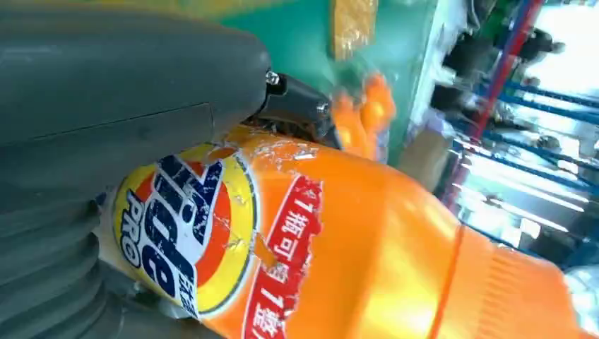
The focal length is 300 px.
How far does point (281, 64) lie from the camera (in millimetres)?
399

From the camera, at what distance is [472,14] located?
0.948 m

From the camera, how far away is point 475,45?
97.3 centimetres

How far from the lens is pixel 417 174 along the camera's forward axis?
0.981 meters

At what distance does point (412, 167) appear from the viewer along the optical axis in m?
0.990

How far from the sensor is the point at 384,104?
585mm
